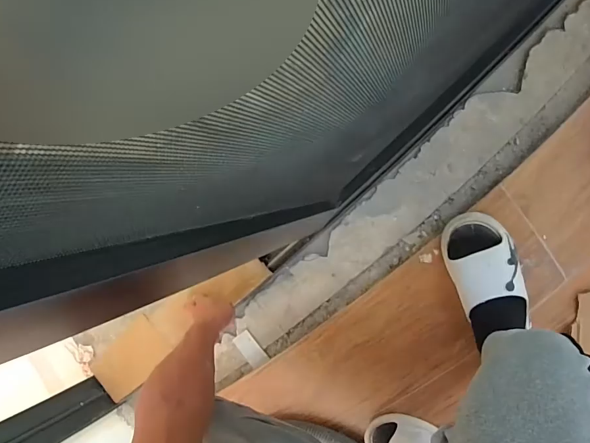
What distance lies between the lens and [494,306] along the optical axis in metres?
0.549

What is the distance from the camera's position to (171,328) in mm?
776

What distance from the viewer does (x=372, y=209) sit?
0.705 metres

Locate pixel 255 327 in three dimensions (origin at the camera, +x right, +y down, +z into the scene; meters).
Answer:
(-0.081, 0.218, 0.810)

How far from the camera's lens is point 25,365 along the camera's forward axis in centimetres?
104.9

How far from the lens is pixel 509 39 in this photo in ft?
1.711

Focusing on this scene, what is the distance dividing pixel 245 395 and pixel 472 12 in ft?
2.691

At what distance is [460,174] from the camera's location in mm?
639

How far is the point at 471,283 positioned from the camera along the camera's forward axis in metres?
0.568

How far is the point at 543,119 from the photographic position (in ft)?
1.888

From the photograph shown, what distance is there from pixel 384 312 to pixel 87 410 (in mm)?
760

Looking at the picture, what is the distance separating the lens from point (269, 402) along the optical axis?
778 millimetres

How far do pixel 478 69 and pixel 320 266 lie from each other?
1.437ft

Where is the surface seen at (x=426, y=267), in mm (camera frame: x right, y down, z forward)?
(215, 76, 636)

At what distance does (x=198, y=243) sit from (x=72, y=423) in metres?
0.835

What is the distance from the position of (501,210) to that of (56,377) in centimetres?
129.8

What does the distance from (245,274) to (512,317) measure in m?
0.455

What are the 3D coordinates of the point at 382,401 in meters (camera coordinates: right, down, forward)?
(0.167, 0.337, 0.692)
